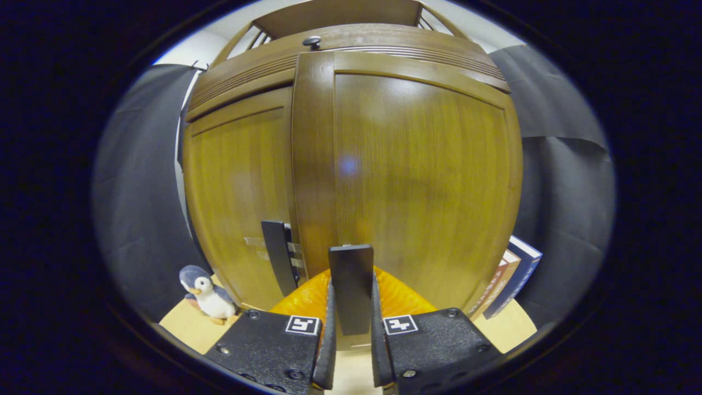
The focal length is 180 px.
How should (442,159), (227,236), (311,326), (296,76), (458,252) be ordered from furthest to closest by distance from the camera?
(227,236), (458,252), (442,159), (296,76), (311,326)

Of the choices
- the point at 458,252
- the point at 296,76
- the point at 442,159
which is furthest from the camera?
the point at 458,252

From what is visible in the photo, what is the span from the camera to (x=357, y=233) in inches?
7.02

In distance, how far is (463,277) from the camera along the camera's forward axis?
0.686 feet

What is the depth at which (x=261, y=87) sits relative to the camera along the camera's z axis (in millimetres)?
156

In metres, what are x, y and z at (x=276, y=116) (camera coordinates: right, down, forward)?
(-0.091, -0.115, 0.171)

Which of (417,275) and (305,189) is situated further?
(417,275)

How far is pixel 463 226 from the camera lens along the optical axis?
0.182 m

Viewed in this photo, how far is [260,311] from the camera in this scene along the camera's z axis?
0.064 m

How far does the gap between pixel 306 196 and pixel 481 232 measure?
0.222 meters

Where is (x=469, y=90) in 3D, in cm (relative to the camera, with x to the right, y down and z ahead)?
(13.7, -14.7, 12.9)

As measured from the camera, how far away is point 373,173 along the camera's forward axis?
163mm

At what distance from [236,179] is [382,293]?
0.230 meters

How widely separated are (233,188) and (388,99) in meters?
0.230

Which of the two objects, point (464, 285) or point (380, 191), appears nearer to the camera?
point (380, 191)

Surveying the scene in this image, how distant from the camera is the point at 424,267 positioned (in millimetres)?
197

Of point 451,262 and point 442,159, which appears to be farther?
point 451,262

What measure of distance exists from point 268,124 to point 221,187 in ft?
0.424

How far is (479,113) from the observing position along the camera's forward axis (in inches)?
5.51

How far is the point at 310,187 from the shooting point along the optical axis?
0.480 feet

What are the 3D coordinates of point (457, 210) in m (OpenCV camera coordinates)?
(0.120, 0.011, 0.175)

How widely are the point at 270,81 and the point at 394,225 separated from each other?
24.9cm

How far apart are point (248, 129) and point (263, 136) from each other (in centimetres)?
3.0
